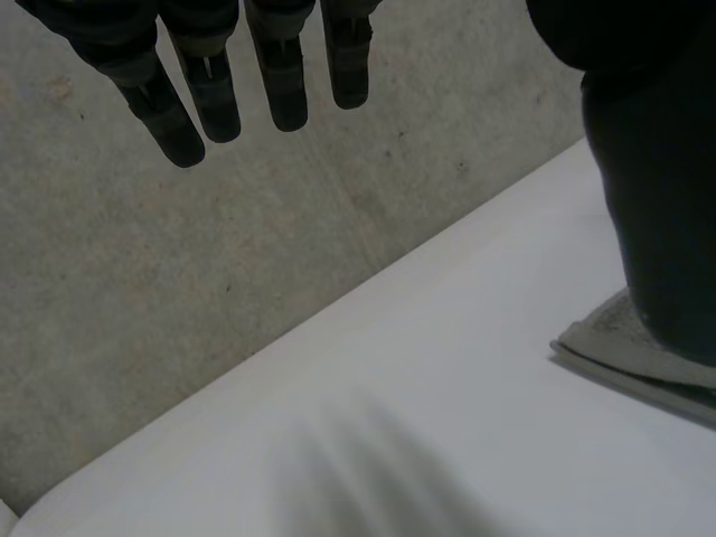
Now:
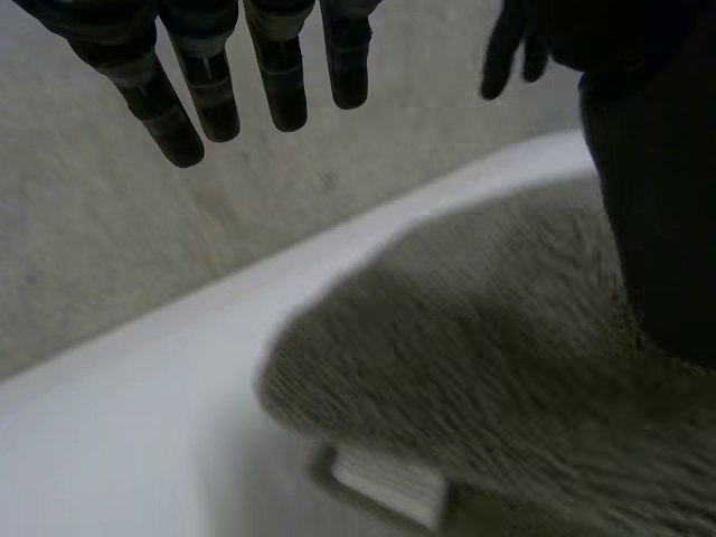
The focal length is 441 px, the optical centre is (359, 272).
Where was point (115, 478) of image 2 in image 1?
[425, 439]
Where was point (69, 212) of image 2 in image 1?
[252, 225]
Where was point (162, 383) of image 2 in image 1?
[401, 363]
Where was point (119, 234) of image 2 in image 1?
[292, 240]
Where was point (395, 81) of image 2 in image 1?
[513, 60]
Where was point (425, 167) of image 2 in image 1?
[549, 141]
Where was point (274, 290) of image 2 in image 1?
[454, 274]
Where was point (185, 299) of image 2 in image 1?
[352, 293]
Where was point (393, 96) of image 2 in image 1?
[513, 76]
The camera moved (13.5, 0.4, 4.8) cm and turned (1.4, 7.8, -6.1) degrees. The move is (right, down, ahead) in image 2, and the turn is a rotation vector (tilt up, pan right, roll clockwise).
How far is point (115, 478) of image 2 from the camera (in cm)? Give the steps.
Match in image 1: (425, 439)
Lens distortion: small
With the camera's turn undone = (425, 439) rotated by (-1.4, -7.8, 6.1) degrees = (346, 453)
Shift in x = 346 - 115 = 231 px
Pixels from centre = 346 - 359 = -13 px
Depth = (focal length · move right - pixels from centre · move ahead) / shift = (441 · 13.5 - (-13) · 4.8) / 231 = (5953.5 - (-62.4)) / 231 = 6015.9 / 231 = 26.0 cm
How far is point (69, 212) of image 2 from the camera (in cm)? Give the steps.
Match in image 1: (252, 225)
Lens distortion: small
With the camera's turn undone = (252, 225) rotated by (-1.4, -7.8, 6.1) degrees = (192, 219)
Shift in x = 192 - 69 = 123 px
Pixels from centre = 192 - 359 = -167 px
Depth = (focal length · move right - pixels from centre · move ahead) / shift = (441 · 13.5 - (-167) · 4.8) / 123 = (5953.5 - (-801.6)) / 123 = 6755.1 / 123 = 54.9 cm
